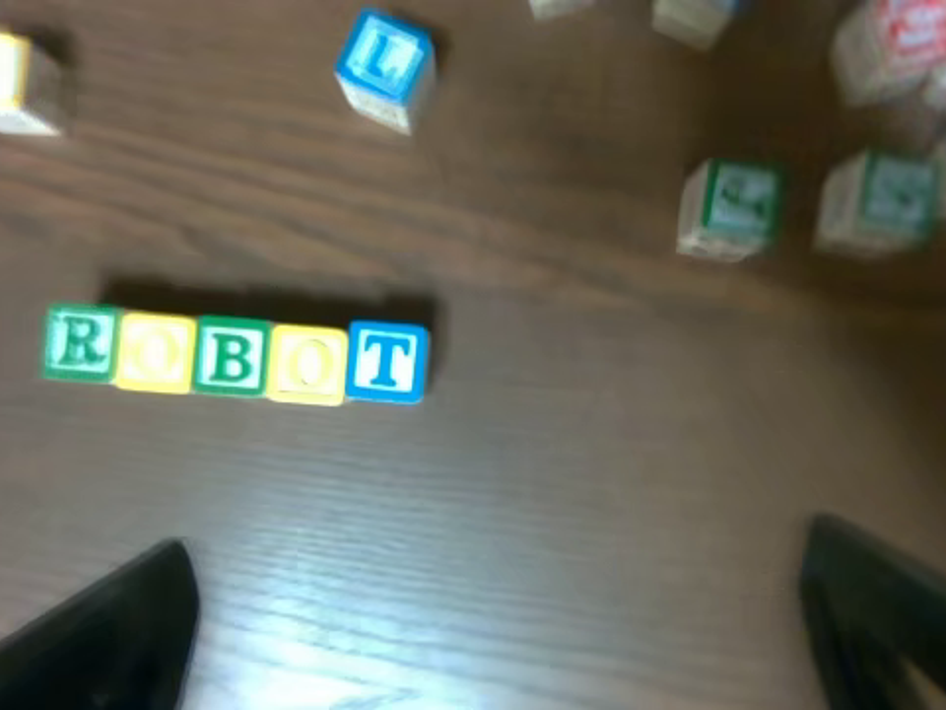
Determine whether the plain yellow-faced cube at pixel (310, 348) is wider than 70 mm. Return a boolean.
false
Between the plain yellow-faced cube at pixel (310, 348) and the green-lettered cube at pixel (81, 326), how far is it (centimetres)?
The 3D distance between the green-lettered cube at pixel (81, 326) and the plain yellow-faced cube at pixel (310, 348) comes to 9.1 cm.
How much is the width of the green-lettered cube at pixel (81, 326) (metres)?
The green-lettered cube at pixel (81, 326) has a width of 0.029 m.
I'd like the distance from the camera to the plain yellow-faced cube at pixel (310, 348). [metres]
Seen from the camera, the plain yellow-faced cube at pixel (310, 348) lies at a depth of 0.249 m.
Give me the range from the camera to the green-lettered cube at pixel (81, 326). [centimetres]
From the viewpoint of this photo, the green-lettered cube at pixel (81, 326) is 25.0 cm away.
